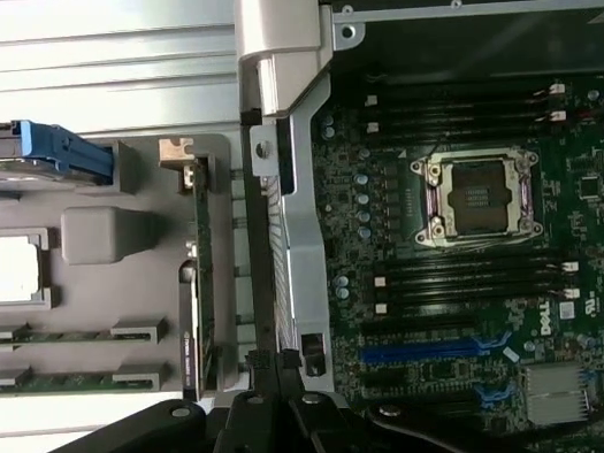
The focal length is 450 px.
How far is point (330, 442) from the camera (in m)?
0.086
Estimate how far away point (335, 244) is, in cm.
35.4
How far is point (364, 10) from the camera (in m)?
0.204
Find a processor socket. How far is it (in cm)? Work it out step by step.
Position in the image: (476, 189)
Edge pixels: (424, 200), (531, 193)
Apparent span = √((531 - 424)² + (200 - 193)²) = 107 px
Real span ≈ 8.5 cm
Depth = focal length · real span / apparent span = 450 · 8.5 / 107 = 35.7 cm
